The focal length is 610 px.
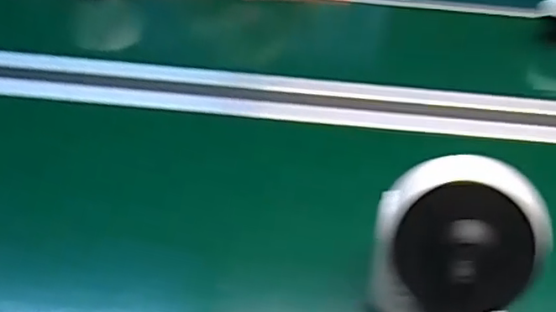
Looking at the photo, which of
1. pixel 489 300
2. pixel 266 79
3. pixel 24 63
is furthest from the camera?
pixel 266 79

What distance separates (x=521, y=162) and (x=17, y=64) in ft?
3.658

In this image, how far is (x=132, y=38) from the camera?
121.1 cm

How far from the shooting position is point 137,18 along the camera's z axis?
3.957 ft

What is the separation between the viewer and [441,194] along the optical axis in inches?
16.37

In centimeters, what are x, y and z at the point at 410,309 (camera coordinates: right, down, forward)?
(10.0, 11.7, 45.7)

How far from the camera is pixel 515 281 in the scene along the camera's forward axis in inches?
16.34

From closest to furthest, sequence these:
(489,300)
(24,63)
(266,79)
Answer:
(489,300), (24,63), (266,79)

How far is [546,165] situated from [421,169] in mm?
1163

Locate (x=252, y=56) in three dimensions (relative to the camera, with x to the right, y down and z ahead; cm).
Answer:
(-5.2, -20.6, 128.0)

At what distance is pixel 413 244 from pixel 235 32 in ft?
3.002

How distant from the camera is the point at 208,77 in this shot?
1.182 m

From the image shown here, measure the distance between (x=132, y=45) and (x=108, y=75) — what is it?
0.131 meters

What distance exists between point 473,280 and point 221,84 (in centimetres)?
83.5

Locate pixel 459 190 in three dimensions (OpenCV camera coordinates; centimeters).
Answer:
(12.5, 2.4, 41.1)

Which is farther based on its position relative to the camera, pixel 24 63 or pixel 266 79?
pixel 266 79

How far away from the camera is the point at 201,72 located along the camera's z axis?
1.190m

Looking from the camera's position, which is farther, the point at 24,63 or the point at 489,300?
the point at 24,63

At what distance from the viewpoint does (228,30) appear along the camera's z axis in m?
1.262

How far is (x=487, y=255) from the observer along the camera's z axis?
41.3 centimetres

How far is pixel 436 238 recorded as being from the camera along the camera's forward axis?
421mm

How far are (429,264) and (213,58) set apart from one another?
924 millimetres
